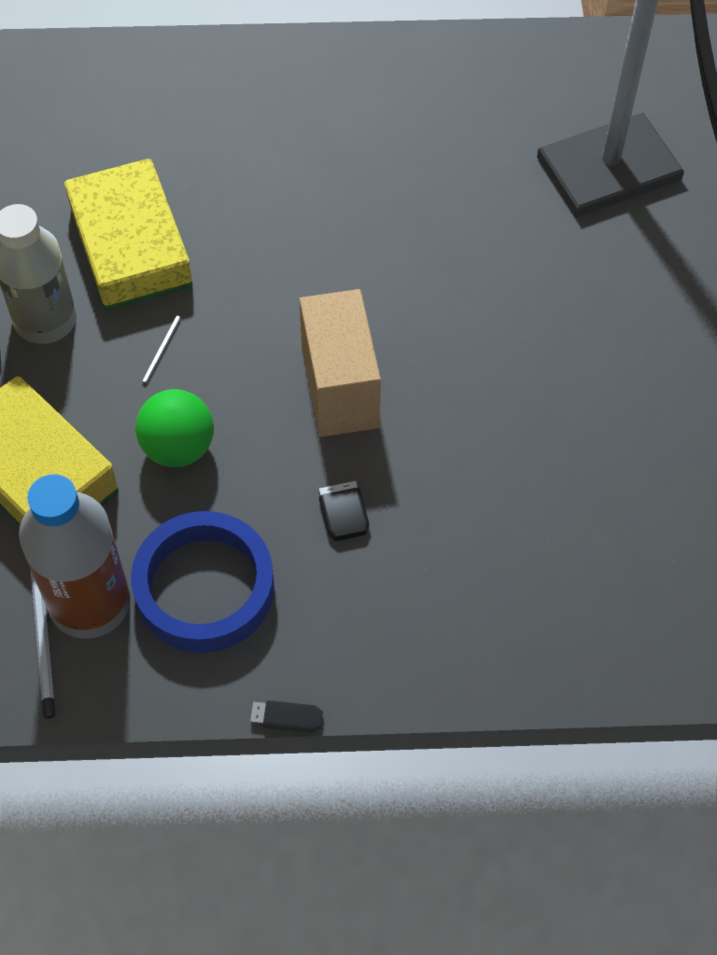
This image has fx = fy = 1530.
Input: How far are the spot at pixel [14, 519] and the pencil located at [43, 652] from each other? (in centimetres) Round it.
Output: 11 centimeters
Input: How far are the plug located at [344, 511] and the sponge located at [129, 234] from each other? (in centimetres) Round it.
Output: 29 centimeters
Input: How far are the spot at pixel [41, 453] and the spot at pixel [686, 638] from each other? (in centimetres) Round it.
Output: 47 centimeters
